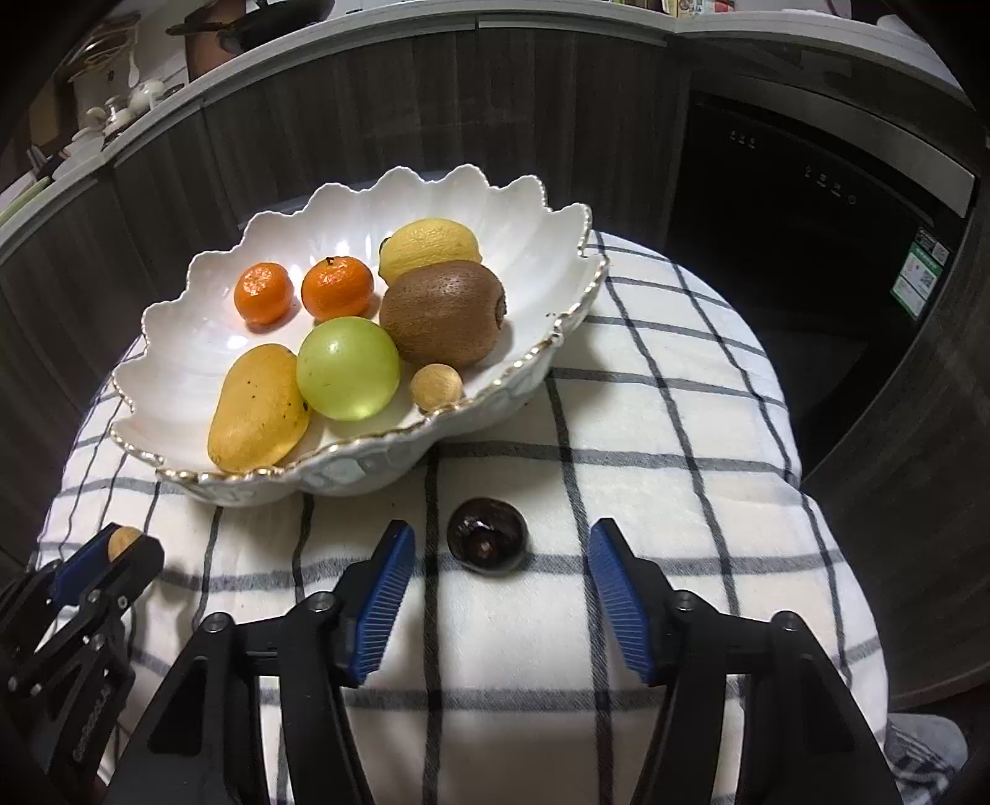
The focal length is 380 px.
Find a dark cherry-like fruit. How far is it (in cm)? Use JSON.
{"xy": [486, 532], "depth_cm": 12.8}
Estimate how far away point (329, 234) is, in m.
0.262
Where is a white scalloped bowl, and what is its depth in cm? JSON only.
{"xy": [531, 244], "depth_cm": 21.6}
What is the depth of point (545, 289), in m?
0.198
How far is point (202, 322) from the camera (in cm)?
20.3
